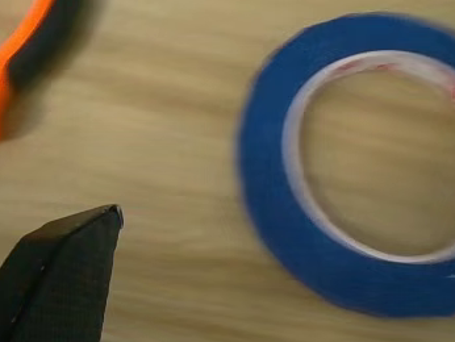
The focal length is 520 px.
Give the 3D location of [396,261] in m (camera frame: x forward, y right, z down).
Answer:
(0.169, 0.056, 0.030)

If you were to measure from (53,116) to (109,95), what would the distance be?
20 millimetres

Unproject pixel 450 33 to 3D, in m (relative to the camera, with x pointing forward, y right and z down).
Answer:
(0.199, 0.088, -0.054)

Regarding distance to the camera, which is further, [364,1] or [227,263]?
[364,1]

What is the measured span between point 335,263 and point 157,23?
0.108 metres

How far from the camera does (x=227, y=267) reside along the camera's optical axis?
16.8cm

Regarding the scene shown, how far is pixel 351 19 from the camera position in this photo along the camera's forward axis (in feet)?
0.644

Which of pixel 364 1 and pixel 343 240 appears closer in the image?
pixel 343 240

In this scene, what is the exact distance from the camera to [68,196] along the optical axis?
0.560ft

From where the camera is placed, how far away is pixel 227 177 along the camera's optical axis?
0.583ft

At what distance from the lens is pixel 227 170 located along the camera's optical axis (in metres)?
0.179

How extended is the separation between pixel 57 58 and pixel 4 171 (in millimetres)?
44

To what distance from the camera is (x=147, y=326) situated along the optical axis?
0.528ft

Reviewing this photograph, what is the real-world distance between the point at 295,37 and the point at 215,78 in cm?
3.4

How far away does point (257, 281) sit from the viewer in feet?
0.549

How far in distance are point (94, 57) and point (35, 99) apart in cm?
2.5

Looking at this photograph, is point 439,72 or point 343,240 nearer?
point 343,240

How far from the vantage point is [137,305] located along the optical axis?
0.163m

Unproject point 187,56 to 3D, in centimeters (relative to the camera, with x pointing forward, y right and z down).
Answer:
(19.0, -1.4, -4.2)

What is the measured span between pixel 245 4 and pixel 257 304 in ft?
0.367

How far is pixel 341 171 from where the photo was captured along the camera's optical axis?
0.599ft
